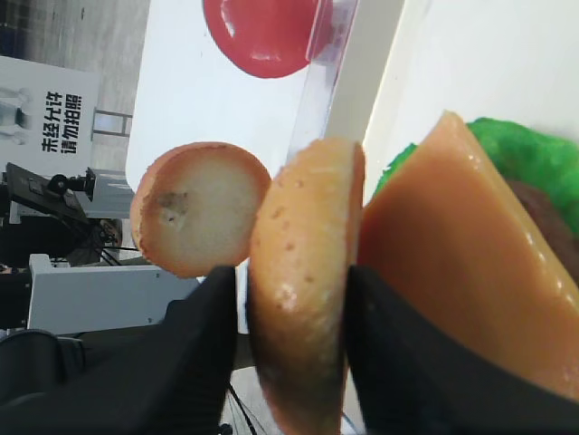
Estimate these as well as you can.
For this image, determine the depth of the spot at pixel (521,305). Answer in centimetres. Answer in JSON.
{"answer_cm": 11.5}
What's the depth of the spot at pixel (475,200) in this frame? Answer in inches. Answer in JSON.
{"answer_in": 5.1}
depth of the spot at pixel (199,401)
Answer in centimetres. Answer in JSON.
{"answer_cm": 8.1}
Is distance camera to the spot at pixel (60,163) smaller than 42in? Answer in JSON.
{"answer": false}
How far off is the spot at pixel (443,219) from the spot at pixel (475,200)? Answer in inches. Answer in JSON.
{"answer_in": 0.5}
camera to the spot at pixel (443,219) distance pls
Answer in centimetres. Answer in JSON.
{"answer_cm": 13.8}
